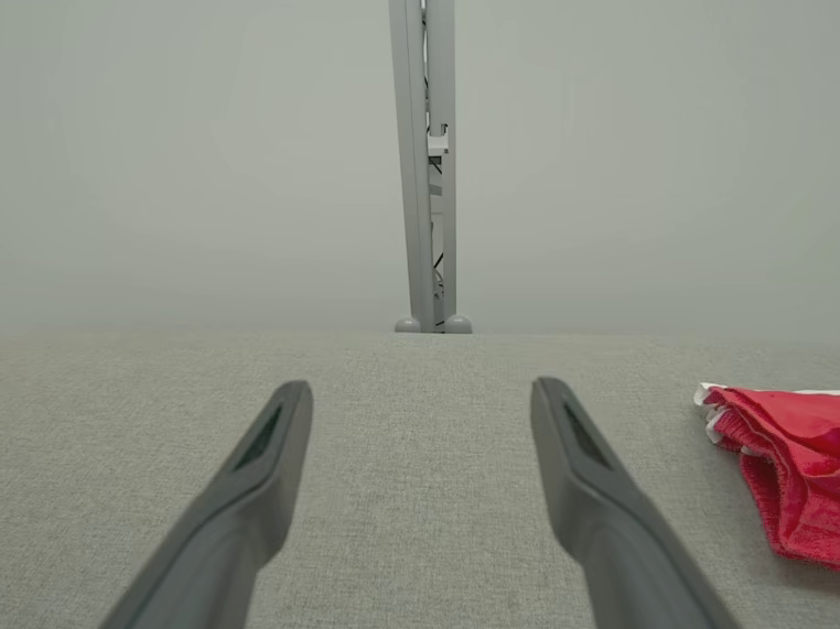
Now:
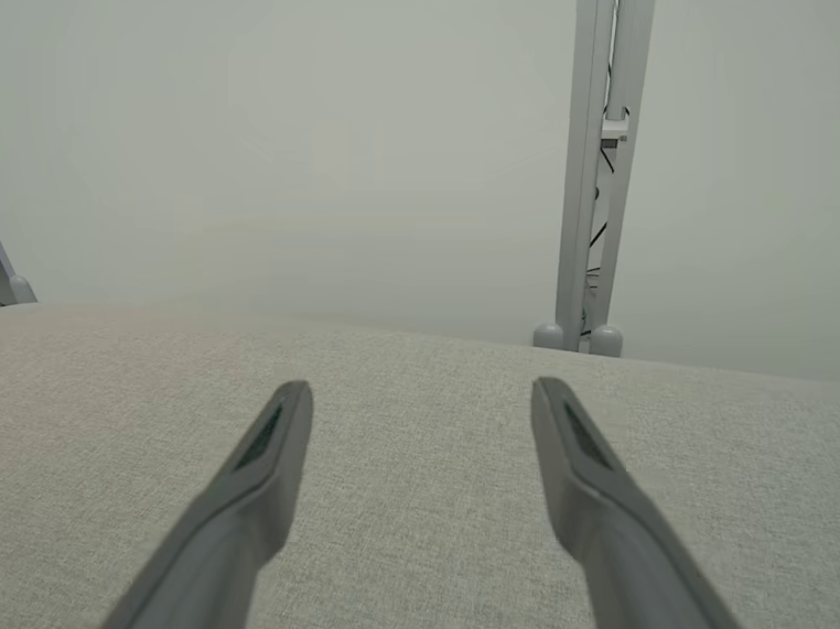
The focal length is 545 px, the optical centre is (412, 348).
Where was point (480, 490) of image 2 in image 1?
[316, 439]
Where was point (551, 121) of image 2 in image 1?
[384, 138]
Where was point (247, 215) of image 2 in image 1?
[107, 239]
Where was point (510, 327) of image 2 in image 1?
[369, 324]
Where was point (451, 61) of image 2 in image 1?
[290, 87]
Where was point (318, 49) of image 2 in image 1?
[163, 78]
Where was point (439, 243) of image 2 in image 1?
[299, 253]
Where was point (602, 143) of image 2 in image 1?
[429, 157]
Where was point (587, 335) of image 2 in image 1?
[440, 325]
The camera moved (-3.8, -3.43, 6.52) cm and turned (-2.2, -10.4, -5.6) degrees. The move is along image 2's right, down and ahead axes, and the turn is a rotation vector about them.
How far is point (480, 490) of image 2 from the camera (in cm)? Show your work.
Same point in image 1: (316, 439)
Lens distortion: small
With the camera's turn undone = (316, 439) rotated by (2.2, 10.4, 5.6) degrees = (409, 411)
Shift in y = 411 - 490 = -79 px
Pixels from centre = 411 - 348 = 63 px
Depth = (focal length · move down - pixels from centre · move ahead) / shift = (545 · (-3.43) - 63 · 6.52) / (-79) = (-1869.35 - 410.76) / (-79) = -2280.11 / (-79) = 28.9 cm
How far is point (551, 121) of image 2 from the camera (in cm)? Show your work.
Same point in image 1: (384, 138)
Lens distortion: small
With the camera's turn undone = (384, 138) rotated by (2.2, 10.4, 5.6) degrees = (506, 114)
Shift in x = 506 - 551 = -45 px
Pixels from centre = 506 - 412 = 94 px
Depth = (focal length · move right - pixels from centre · move ahead) / shift = (545 · (-3.8) - 94 · 6.52) / (-45) = (-2071 - 612.88) / (-45) = -2683.88 / (-45) = 59.6 cm
